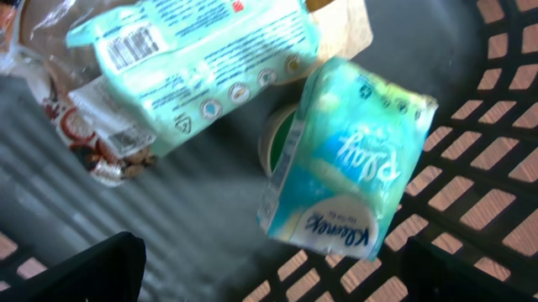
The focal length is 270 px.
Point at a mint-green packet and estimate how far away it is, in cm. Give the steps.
Location: (351, 151)
Endpoints: (312, 249), (379, 77)
Apparent size = sqrt((379 - 312)^2 + (249 - 77)^2) = 185 px
Actual size ≈ 7.5 cm
Depth = focal length * actual size / apparent size = 270 * 7.5 / 185 = 10.9 cm
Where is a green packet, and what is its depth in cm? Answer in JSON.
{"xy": [191, 54], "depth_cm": 14.4}
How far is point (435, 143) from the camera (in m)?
0.206
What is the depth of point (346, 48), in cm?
20.1
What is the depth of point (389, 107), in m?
0.105
